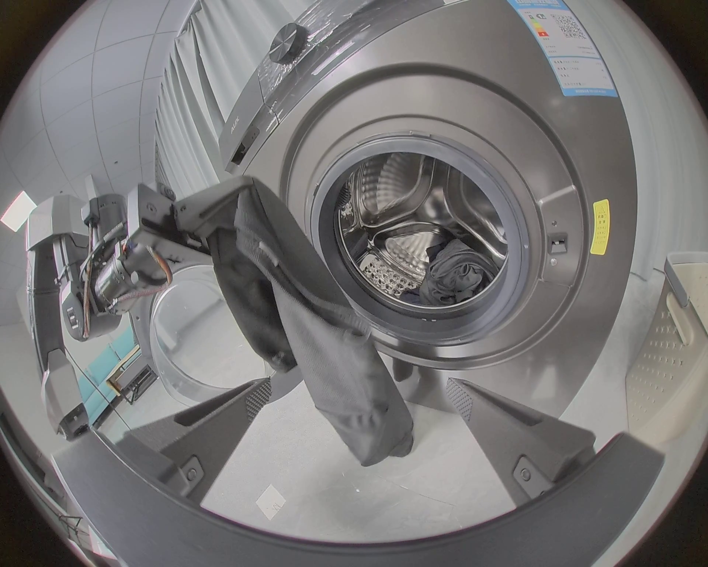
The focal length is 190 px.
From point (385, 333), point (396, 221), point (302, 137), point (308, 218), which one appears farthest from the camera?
point (396, 221)

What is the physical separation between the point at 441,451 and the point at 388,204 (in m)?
0.67

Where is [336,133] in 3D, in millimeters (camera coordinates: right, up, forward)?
(-23, 187, 202)

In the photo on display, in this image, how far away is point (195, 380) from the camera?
1.109 feet

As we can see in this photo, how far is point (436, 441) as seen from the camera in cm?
38.0

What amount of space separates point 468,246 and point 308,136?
0.43 metres

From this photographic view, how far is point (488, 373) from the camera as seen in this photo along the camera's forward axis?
276mm

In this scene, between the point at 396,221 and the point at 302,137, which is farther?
the point at 396,221

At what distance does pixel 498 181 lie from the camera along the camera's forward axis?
14.2 centimetres

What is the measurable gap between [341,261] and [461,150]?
0.29 m

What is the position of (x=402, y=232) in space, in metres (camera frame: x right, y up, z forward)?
(0.145, 0.155, 0.566)

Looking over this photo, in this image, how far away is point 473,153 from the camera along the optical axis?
141 mm

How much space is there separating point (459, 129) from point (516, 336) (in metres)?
0.27

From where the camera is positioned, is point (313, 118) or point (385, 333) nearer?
point (313, 118)

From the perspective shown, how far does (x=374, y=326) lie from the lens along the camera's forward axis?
383 millimetres

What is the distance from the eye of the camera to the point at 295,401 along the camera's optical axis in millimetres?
683

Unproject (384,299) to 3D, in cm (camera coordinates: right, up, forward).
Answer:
(6.5, -3.6, 41.1)

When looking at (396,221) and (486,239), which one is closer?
(486,239)

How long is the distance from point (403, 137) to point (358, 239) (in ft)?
1.33

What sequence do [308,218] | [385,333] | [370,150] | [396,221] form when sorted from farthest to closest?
[396,221], [385,333], [308,218], [370,150]

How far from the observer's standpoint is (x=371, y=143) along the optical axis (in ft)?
0.60

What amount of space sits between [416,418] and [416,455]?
4.24 inches

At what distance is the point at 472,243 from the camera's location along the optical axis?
0.43m
